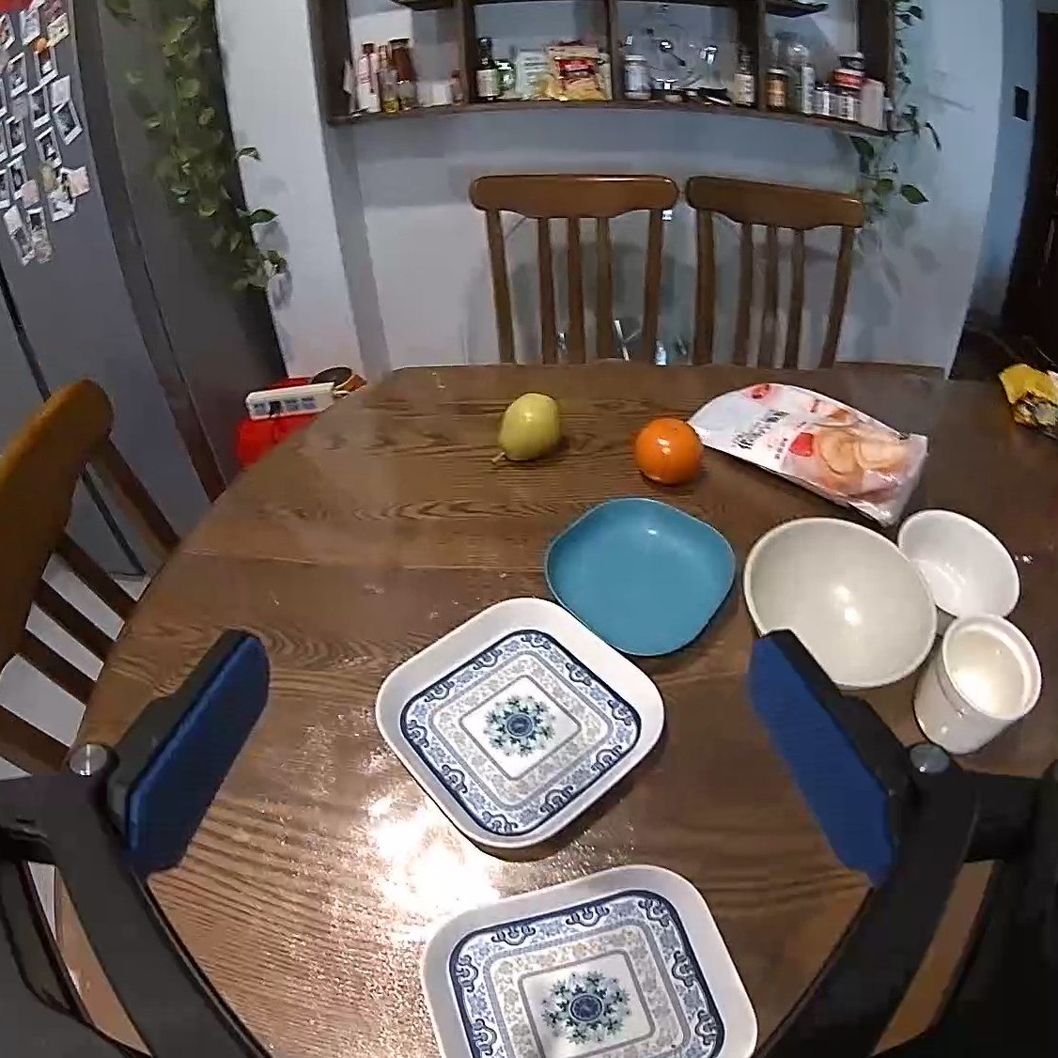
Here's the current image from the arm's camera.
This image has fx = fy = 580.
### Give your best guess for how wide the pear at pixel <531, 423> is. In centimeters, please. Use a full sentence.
To fit around the pear at pixel <531, 423>, the fingers should spread 5.4 centimeters.

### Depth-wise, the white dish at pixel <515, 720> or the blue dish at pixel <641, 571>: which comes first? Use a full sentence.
Comparing how far the white dish at pixel <515, 720> and the blue dish at pixel <641, 571> are from the camera, the nearer is the white dish.

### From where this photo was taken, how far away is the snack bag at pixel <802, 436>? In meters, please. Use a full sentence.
In camera coordinates, the snack bag at pixel <802, 436> has a depth of 0.484 meters.

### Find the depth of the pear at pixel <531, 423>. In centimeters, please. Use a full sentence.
From the viewpoint of this photo, the pear at pixel <531, 423> is 52.1 centimeters away.

